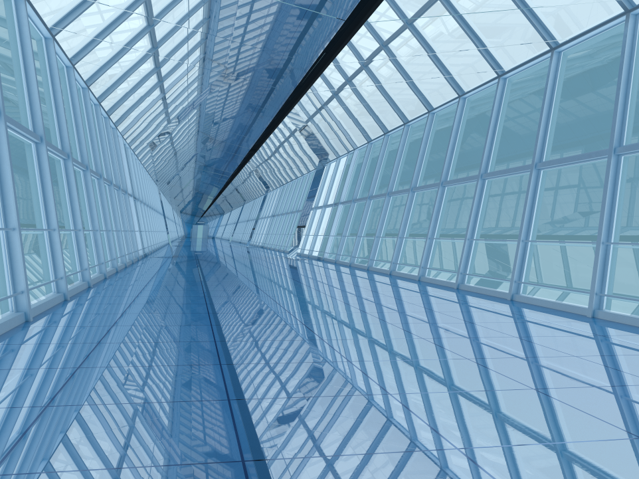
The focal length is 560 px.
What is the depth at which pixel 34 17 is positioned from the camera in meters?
9.07

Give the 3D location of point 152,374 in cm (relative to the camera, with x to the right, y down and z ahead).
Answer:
(-116, 88, 439)

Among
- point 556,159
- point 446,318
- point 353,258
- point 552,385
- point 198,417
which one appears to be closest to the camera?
point 198,417

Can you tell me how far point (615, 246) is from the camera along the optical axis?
41.7 meters

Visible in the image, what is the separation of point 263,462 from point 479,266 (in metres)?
33.8

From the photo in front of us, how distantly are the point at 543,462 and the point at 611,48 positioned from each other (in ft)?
163

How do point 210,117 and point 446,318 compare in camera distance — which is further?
point 210,117

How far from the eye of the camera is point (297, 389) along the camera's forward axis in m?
4.08

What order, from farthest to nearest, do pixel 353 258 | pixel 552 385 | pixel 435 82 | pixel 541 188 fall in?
pixel 541 188
pixel 353 258
pixel 435 82
pixel 552 385

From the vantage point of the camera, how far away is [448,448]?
3098mm

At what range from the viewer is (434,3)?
6.37 metres

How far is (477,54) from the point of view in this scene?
9.58 meters

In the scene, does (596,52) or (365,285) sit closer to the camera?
(365,285)

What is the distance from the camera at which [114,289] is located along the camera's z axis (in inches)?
402

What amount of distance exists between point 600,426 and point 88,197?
11.1m

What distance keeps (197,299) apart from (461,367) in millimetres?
5090

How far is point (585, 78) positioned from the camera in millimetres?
42754

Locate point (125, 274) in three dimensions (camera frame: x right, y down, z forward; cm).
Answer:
(-444, 73, 1376)

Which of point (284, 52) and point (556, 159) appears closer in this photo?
point (284, 52)

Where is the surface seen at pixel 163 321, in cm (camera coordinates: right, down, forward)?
(-172, 85, 682)

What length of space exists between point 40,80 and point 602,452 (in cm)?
2637

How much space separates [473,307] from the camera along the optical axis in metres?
8.88

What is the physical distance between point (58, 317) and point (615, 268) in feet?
137
